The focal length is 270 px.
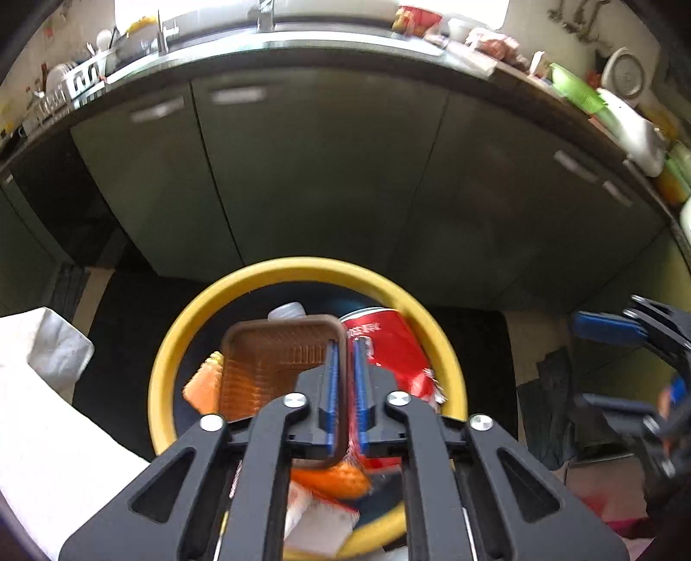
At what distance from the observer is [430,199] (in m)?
0.453

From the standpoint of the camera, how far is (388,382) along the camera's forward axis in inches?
3.71

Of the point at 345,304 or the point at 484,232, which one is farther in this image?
the point at 484,232

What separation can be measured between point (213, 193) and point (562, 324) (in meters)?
1.374

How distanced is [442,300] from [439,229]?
348 mm

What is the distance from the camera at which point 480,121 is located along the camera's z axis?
0.301m

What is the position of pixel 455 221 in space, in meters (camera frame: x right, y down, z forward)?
(0.228, -0.129, 0.494)

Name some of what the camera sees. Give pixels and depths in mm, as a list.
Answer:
- crumpled red cola bottle (389, 350): 170 mm
- brown plastic tray (268, 363): 151 mm

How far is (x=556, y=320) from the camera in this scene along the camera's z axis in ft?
2.922

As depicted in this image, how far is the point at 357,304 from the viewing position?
0.693ft

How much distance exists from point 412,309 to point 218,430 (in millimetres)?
157

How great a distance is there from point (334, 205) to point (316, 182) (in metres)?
0.063

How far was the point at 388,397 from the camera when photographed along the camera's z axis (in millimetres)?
81

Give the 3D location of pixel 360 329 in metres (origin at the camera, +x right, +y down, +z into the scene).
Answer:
(0.012, 0.030, 0.178)

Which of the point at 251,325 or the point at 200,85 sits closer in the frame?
the point at 251,325

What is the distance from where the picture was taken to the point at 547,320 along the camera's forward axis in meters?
0.886

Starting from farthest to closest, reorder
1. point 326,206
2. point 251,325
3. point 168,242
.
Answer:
point 168,242 > point 326,206 > point 251,325

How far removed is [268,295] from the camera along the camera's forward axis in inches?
8.68
